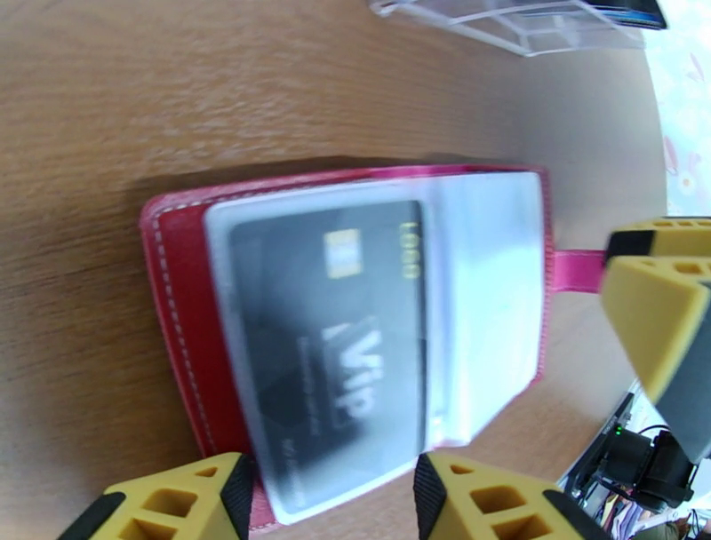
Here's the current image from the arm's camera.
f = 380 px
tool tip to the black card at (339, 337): 35 mm
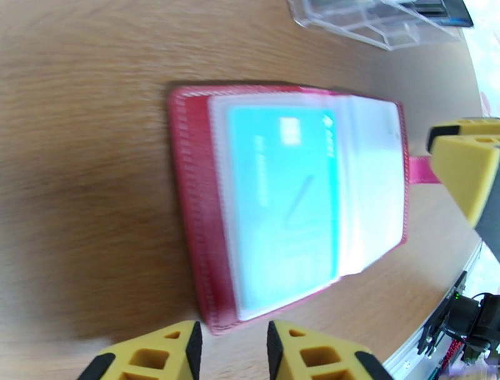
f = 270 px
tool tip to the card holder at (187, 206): 50 mm
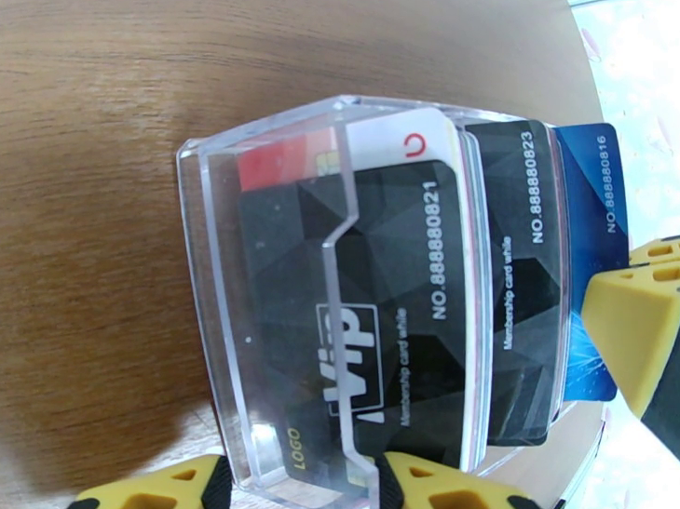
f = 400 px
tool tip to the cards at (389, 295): 49 mm
